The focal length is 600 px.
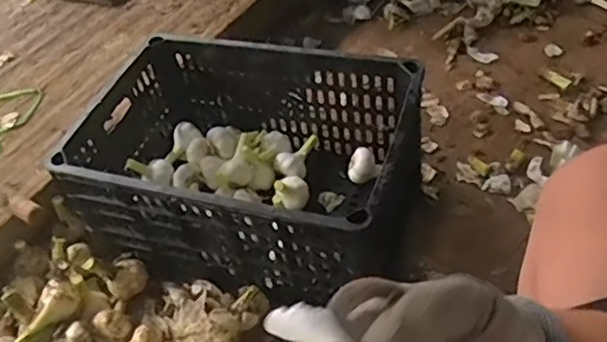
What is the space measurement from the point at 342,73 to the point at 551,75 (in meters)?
0.480

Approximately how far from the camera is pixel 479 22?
1.247 meters

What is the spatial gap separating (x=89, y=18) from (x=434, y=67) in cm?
71.1

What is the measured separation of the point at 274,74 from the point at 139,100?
220 mm

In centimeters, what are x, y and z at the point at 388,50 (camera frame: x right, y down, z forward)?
(17.3, -24.6, 122.5)

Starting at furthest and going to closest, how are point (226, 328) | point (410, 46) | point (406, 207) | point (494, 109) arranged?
1. point (410, 46)
2. point (494, 109)
3. point (406, 207)
4. point (226, 328)

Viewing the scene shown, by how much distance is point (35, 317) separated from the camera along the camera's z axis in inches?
32.62

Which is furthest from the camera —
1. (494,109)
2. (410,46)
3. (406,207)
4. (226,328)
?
(410,46)

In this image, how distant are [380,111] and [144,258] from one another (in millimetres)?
412

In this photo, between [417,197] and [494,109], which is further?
[494,109]

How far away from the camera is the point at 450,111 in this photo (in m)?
1.097

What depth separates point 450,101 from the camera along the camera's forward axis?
1114mm

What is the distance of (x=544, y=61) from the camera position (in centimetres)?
115.3

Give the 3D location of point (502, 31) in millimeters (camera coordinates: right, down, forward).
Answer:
(405, -285, 1228)

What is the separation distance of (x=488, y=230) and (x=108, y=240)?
570 mm

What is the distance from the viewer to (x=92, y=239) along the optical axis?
2.981 ft

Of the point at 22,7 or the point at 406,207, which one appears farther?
the point at 22,7

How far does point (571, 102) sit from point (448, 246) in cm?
39.0

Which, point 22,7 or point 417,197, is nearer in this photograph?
point 417,197

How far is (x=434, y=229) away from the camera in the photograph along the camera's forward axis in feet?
3.005

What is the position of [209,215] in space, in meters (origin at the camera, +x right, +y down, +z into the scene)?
(-0.116, 0.055, 0.744)

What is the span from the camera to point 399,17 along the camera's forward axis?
1.288 m

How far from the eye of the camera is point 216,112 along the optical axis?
40.56 inches
